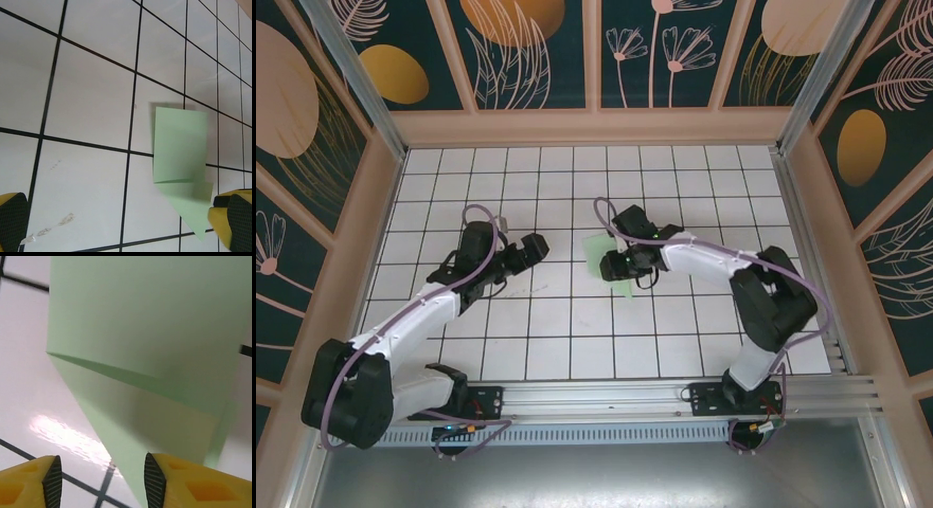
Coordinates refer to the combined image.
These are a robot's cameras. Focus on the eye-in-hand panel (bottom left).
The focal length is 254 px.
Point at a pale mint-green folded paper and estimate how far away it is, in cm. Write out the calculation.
Location: (156, 313)
Opposite edges: (49, 358), (236, 366)
Size in the image = sqrt((236 - 49)**2 + (366 - 358)**2) = 187 px
Real size ~ 9.5 cm
Distance = focal length * real size / size in the image = 254 * 9.5 / 187 = 12.9 cm
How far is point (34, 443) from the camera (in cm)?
15.5
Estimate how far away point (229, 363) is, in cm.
11.4
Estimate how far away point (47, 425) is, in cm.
15.1
